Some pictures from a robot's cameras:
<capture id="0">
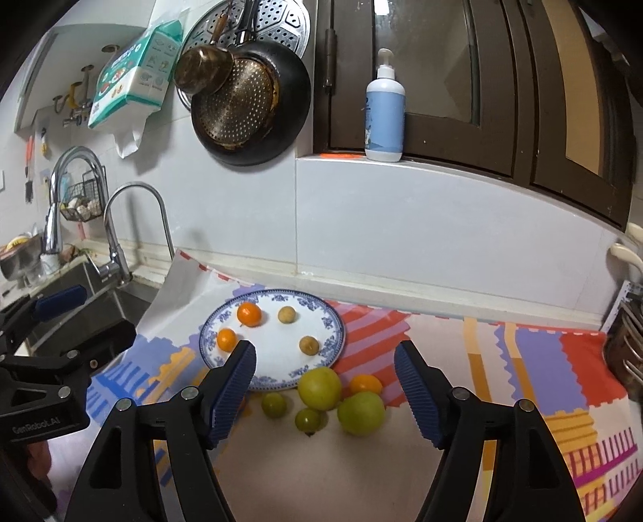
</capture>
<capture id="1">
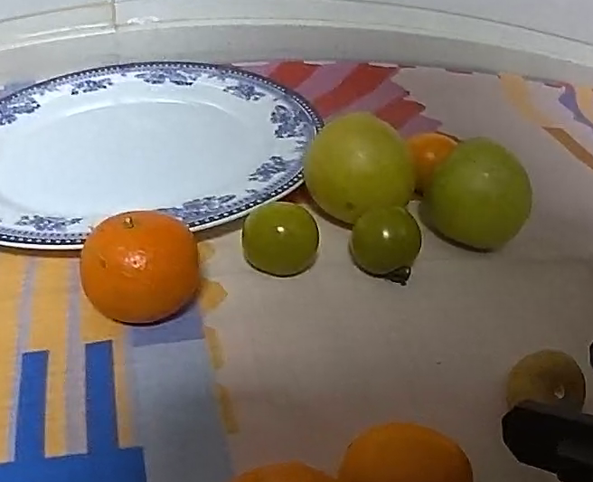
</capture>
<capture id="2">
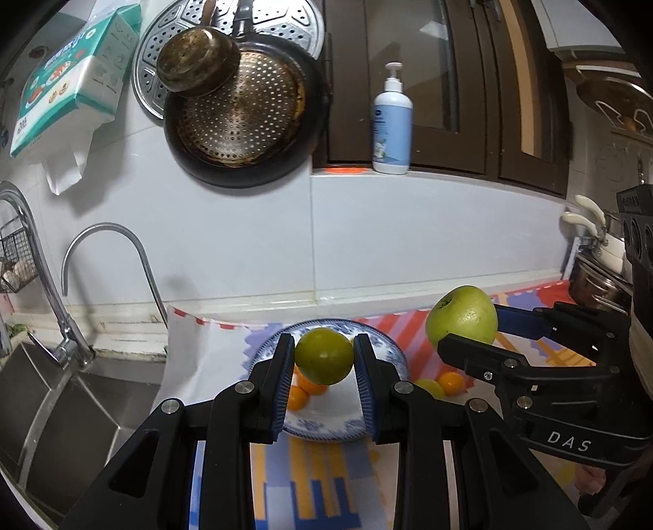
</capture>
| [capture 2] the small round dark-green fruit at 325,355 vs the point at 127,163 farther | The point at 127,163. |
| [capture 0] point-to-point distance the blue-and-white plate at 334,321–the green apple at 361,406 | 17 cm. |
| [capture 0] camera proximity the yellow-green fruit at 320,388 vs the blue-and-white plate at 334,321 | The yellow-green fruit. |
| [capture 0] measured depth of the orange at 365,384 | 26 cm. |
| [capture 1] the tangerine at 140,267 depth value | 17 cm. |
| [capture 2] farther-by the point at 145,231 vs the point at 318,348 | 21 cm. |
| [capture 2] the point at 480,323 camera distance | 13 cm. |
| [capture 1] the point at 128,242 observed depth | 18 cm. |
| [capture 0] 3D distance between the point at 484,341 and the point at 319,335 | 28 cm. |
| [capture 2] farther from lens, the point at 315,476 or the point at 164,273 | The point at 164,273. |
